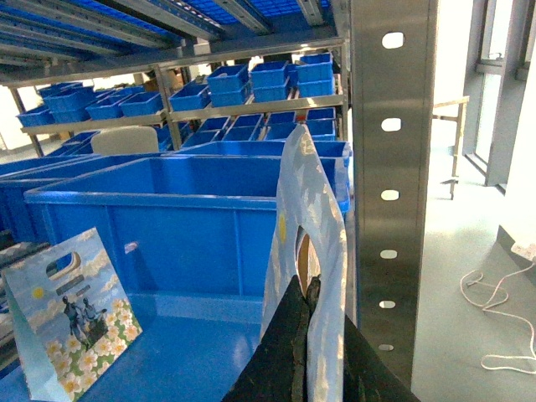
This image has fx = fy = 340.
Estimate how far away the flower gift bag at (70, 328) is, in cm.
37.9
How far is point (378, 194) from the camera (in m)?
0.264
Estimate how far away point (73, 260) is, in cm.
38.7
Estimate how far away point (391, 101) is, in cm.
23.7
